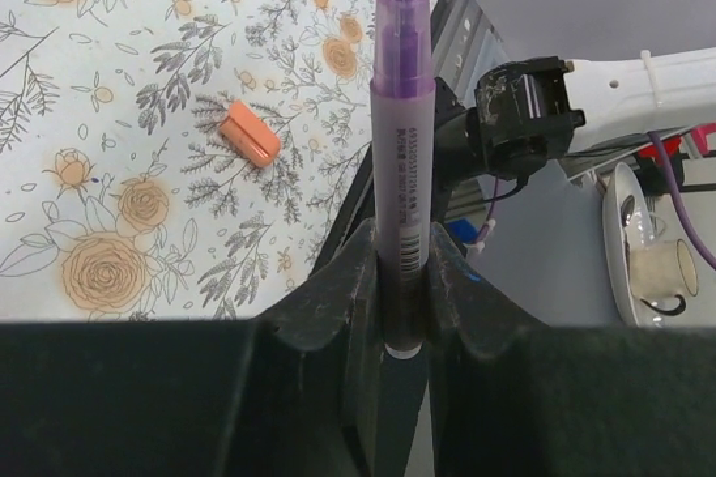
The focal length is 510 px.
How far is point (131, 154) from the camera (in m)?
0.283
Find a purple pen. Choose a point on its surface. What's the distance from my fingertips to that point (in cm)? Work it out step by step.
Where the fingertips would meet: at (403, 231), depth ≈ 14.9 cm
Purple pen: at (401, 86), depth ≈ 8.2 cm
Forward = object depth - fingertip depth = 8.2 - 14.9 = -6.7 cm
Right of the fingertips ≈ 0.0 cm
Down from the fingertips ≈ -3.1 cm
Straight-line distance = sqrt(forward^2 + right^2 + down^2) = sqrt((-6.7)^2 + 0.0^2 + (-3.1)^2) = 7.4 cm
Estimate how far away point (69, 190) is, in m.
0.254
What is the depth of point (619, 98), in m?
0.393
